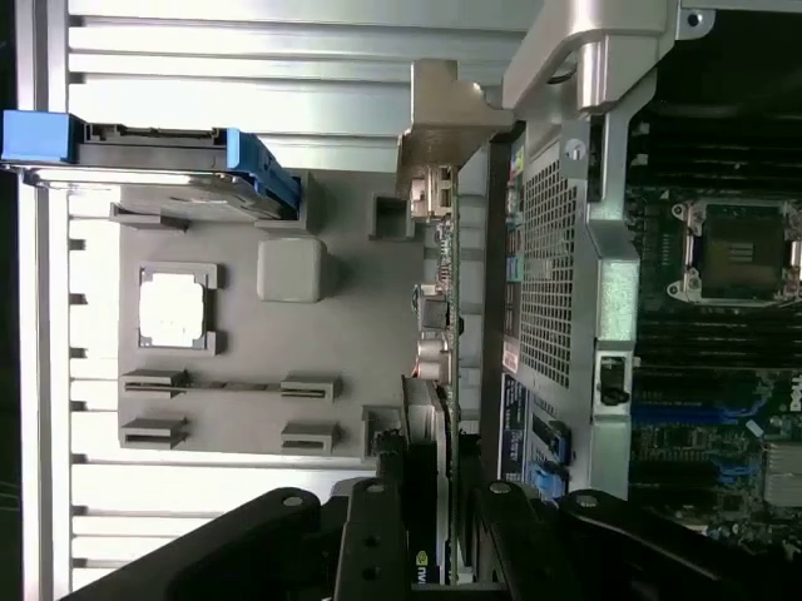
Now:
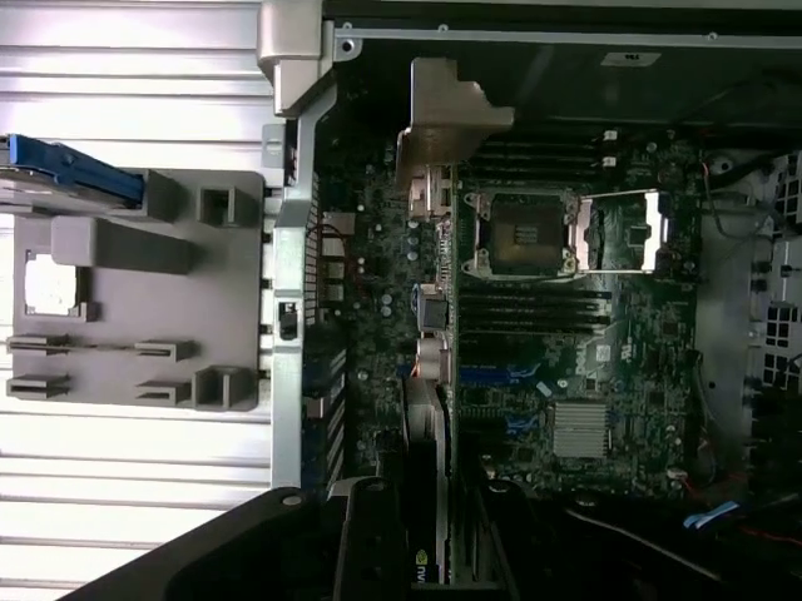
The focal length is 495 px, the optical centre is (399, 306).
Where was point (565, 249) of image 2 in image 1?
[785, 270]
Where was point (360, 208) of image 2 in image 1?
hidden
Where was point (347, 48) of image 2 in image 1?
[694, 22]
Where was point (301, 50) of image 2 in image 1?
[637, 23]
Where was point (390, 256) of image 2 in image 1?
hidden
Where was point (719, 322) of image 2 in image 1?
out of view
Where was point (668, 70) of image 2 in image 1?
out of view
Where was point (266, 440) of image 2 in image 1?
hidden
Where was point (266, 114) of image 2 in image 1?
hidden
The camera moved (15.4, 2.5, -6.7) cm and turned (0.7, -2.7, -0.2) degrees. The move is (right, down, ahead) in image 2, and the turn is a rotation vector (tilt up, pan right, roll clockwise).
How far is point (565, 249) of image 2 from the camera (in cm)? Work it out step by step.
Same point in image 1: (785, 270)
Lens distortion: small
With the camera's turn undone = (785, 270) rotated by (-0.7, 2.7, 0.2) degrees = (824, 276)
Parallax in x = 824 − 565 = 259 px
Pixels from centre = 824 − 399 = 425 px
Depth = (focal length × move right − pixels from centre × move ahead) / parallax = (495 × 15.4 − 425 × (-6.7)) / 259 = (7623 − (-2847.5)) / 259 = 10470.5 / 259 = 40.4 cm
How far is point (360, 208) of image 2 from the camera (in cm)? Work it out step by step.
Same point in image 1: hidden, so can't triangulate
Depth by eye ≈ 39.5 cm
